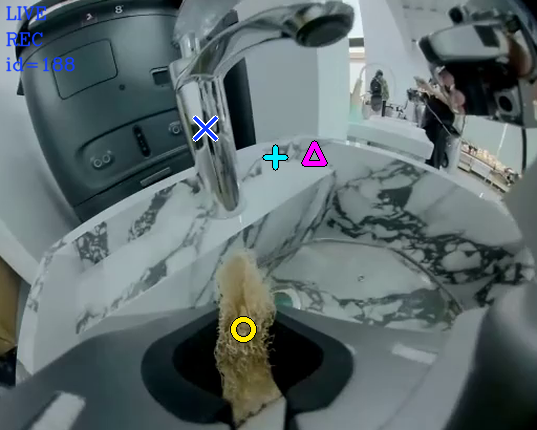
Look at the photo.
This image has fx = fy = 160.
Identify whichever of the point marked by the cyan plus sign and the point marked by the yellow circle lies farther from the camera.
the point marked by the cyan plus sign
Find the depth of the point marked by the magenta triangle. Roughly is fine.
11 inches
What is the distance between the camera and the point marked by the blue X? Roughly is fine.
4 inches
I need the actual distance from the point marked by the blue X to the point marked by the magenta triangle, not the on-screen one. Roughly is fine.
9 inches
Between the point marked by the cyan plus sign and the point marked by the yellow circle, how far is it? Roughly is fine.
10 inches
